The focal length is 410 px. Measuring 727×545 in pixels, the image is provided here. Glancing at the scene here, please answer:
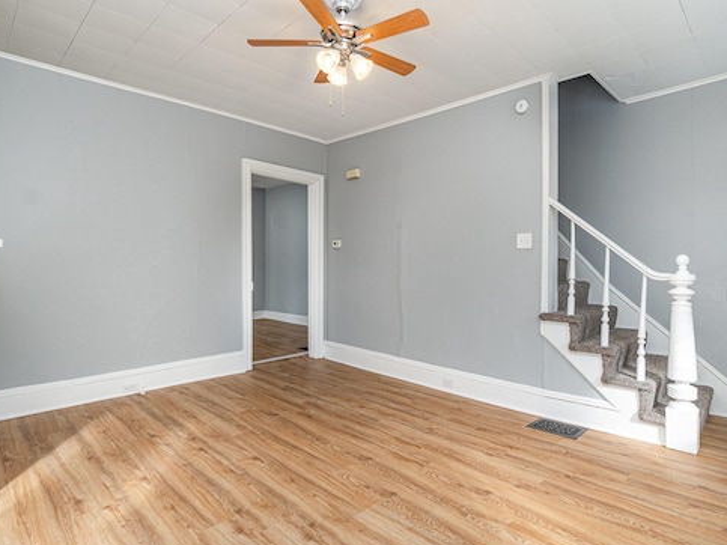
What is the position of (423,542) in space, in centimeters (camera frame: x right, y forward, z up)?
(26, 176, -116)

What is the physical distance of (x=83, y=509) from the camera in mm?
2077

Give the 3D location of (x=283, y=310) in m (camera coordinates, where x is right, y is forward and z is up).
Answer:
(-1.50, 8.00, -0.73)

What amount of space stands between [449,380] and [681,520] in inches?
82.6

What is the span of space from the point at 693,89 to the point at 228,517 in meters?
4.45

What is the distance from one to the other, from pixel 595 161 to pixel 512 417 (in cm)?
257

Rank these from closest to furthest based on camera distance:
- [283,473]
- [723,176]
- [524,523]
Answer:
1. [524,523]
2. [283,473]
3. [723,176]

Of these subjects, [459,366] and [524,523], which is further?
[459,366]

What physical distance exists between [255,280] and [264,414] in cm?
519

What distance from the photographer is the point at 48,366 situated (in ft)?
11.1

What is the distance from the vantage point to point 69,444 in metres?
2.78

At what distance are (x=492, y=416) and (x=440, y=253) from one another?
1.53m

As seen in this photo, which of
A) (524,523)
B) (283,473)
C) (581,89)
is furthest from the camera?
(581,89)

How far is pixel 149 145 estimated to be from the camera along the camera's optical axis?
3.82 metres

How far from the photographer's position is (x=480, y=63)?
299 cm

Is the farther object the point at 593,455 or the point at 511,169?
the point at 511,169

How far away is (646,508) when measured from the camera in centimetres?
194

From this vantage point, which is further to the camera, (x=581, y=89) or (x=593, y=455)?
(x=581, y=89)

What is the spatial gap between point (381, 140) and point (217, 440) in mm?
3242

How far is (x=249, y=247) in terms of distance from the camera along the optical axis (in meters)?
4.44

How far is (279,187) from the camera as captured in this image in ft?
26.2

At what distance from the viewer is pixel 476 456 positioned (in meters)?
2.52

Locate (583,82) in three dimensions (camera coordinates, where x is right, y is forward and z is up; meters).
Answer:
(2.17, 3.90, 1.88)
